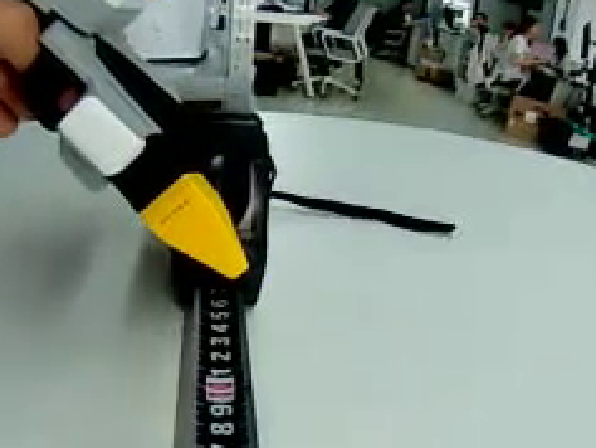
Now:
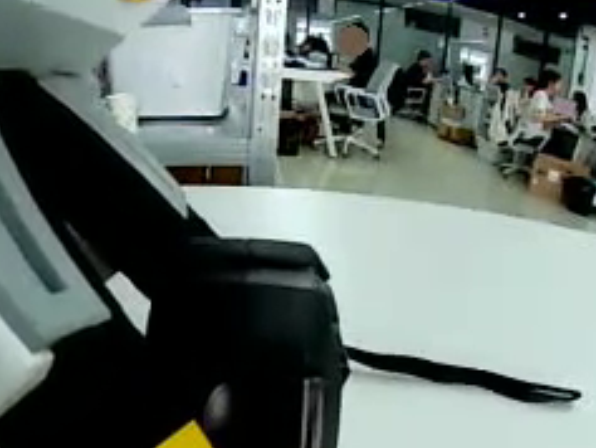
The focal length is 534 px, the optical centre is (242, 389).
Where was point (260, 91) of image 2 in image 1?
[235, 35]
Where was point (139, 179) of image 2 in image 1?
[158, 88]
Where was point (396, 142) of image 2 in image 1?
[374, 82]
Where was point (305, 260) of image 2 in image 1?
[245, 117]
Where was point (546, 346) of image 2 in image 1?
[442, 208]
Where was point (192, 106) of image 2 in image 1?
[174, 49]
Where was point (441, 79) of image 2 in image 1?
[420, 22]
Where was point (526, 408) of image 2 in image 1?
[414, 237]
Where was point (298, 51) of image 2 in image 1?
out of view
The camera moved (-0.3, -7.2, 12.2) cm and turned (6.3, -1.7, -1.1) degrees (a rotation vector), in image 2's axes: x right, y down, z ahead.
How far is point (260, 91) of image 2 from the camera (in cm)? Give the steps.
Match in image 1: (235, 35)
Lens distortion: too large to triangulate
Depth by eye: about 82.4 cm
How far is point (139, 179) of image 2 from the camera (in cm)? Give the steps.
Match in image 1: (158, 88)
Lens distortion: too large to triangulate
Depth by eye: about 15.4 cm
